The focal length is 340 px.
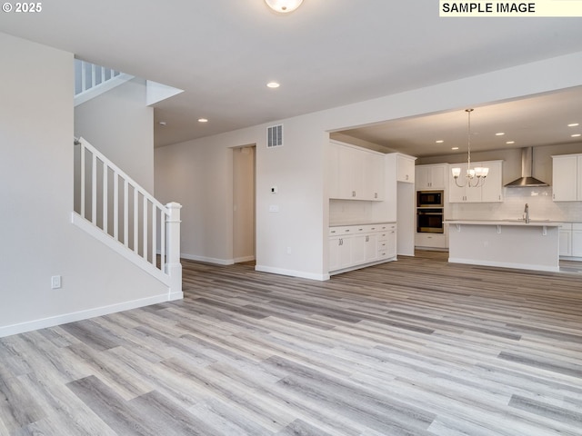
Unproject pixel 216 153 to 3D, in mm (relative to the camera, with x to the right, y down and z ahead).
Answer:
(-1580, -1366, 7156)

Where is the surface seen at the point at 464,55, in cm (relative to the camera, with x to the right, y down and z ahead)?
(177, -166, 344)

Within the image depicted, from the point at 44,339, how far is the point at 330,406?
2633 millimetres

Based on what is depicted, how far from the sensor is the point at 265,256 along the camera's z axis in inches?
248

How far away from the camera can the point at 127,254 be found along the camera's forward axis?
386 cm

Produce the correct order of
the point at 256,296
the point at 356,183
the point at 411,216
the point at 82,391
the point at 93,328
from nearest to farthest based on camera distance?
the point at 82,391
the point at 93,328
the point at 256,296
the point at 356,183
the point at 411,216

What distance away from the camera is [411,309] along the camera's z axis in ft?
12.9

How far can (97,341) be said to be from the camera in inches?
115

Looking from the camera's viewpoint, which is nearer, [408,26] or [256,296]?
[408,26]

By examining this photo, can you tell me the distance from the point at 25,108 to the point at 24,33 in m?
0.68

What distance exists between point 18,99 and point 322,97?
11.3 ft

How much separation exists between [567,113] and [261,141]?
5181mm

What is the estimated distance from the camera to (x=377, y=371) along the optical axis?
240 centimetres

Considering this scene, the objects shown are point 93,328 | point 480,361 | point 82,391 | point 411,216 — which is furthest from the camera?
point 411,216

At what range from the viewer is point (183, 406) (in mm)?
1958

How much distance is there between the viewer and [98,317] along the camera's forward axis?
11.8 feet

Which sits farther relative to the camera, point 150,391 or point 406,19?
point 406,19

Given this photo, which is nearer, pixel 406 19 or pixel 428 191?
pixel 406 19

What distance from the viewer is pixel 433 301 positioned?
4289mm

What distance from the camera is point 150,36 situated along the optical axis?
3109mm

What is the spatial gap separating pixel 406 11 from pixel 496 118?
13.5 feet

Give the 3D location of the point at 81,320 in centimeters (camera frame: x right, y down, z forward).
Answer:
(-218, 106, 349)

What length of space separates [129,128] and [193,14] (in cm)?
283
